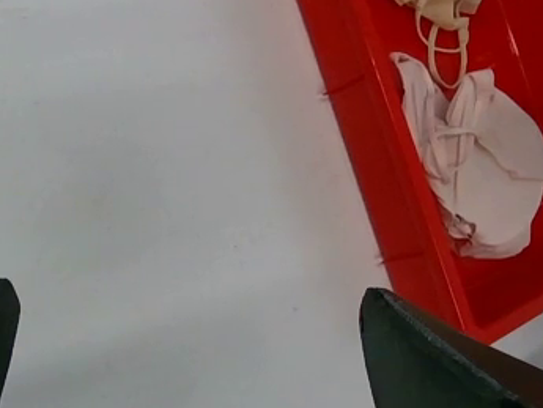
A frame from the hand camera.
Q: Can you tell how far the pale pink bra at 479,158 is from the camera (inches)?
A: about 20.7 in
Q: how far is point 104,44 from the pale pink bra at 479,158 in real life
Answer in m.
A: about 0.312 m
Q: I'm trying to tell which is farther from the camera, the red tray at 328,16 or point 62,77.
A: the red tray at 328,16
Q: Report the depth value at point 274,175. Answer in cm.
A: about 48.0 cm
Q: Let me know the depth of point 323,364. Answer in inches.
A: about 18.7 in
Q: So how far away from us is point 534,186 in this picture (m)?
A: about 0.554 m
